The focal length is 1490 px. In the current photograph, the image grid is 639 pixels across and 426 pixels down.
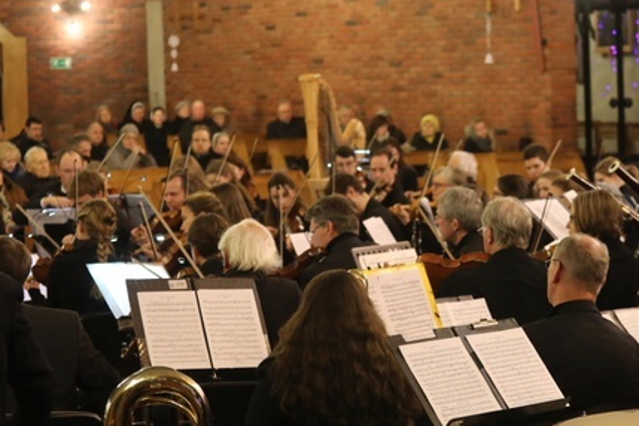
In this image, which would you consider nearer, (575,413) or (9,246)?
(575,413)

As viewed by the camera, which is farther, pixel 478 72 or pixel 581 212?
pixel 478 72

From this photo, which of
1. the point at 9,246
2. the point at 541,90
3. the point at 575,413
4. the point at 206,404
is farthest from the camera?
the point at 541,90

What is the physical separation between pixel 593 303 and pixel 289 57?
13903 millimetres

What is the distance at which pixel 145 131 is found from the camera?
19.3 meters

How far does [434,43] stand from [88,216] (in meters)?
10.3

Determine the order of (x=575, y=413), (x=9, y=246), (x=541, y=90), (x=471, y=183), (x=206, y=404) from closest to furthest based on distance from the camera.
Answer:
1. (x=206, y=404)
2. (x=575, y=413)
3. (x=9, y=246)
4. (x=471, y=183)
5. (x=541, y=90)

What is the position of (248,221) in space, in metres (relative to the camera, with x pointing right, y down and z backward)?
(-0.33, 0.04, -6.84)

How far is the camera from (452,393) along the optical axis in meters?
4.66

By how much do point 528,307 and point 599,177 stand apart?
426 centimetres

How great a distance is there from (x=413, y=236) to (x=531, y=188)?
2.62 metres

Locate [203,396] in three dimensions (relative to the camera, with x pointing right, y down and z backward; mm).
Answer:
(-319, 506, -4137)

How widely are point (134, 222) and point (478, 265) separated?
346 centimetres

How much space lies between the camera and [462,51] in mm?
17518

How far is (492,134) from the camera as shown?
16834 millimetres

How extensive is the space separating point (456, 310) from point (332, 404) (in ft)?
4.94

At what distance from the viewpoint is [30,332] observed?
172 inches

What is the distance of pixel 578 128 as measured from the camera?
18.0 m

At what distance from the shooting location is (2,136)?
1873 centimetres

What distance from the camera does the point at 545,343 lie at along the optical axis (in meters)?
5.28

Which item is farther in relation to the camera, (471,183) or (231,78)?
(231,78)

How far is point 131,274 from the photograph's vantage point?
284 inches

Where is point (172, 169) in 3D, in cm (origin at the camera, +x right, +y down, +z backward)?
(-125, -37, -1275)
